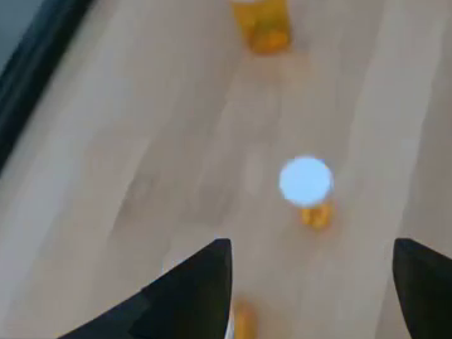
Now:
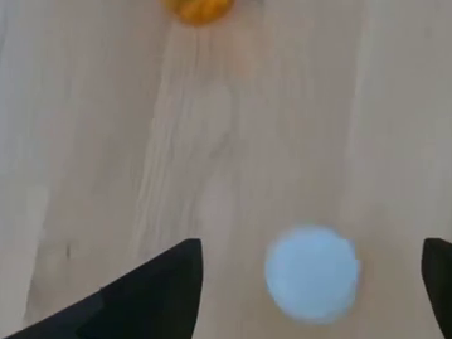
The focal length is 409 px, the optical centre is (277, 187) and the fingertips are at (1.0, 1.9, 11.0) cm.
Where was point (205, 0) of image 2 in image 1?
[269, 40]
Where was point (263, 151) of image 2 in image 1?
[291, 136]
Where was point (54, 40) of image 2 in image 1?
[167, 54]
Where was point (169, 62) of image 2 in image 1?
[239, 76]
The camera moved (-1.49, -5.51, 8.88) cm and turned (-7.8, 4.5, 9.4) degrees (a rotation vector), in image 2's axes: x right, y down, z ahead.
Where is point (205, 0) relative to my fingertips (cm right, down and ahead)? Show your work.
In image 1: (269, 40)
Lens distortion: small
With the camera's turn undone = (269, 40) rotated by (7.8, -4.5, -9.4) degrees = (205, -21)
Parallax in y = -21 − 0 = -21 px
Pixels from centre = -21 − 187 = -208 px
Depth = (focal length × move down − pixels from centre × move ahead) ÷ parallax = (409 × (-5.51) − (-208) × 8.88) ÷ (-21) = (-2253.59 − (-1847.04)) ÷ (-21) = -406.55 ÷ (-21) = 19.4 cm
Right of the camera = (x − centre x) × depth ÷ focal length = (205 − 277) × 19.4 ÷ 409 = -3.4 cm
Down from the camera = (y − centre y) × depth ÷ focal length = (0 − 187) × 19.4 ÷ 409 = -8.9 cm
From the fingertips = (right, down, depth) − fingertips = (-3.4, -8.9, 19.4) − (1.0, 1.9, 11.0) = (-4.4, -10.8, 8.4) cm
Between the fingers? no
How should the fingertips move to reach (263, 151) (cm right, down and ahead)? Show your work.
In image 1: (291, 136)
Lens distortion: small
With the camera's turn undone = (291, 136) rotated by (7.8, -4.5, -9.4) degrees = (245, 79)
Parallax in y = 79 − 151 = -72 px
Pixels from centre = 79 − 187 = -108 px
Depth = (focal length × move down − pixels from centre × move ahead) ÷ parallax = (409 × (-5.51) − (-108) × 8.88) ÷ (-72) = (-2253.59 − (-959.04)) ÷ (-72) = -1294.55 ÷ (-72) = 18.0 cm
Right of the camera = (x − centre x) × depth ÷ focal length = (263 − 277) × 18.0 ÷ 409 = -0.6 cm
Down from the camera = (y − centre y) × depth ÷ focal length = (151 − 187) × 18.0 ÷ 409 = -1.6 cm
From the fingertips = (right, down, depth) − fingertips = (-0.6, -1.6, 18.0) − (1.0, 1.9, 11.0) = (-1.6, -3.5, 7.0) cm
Between the fingers? no
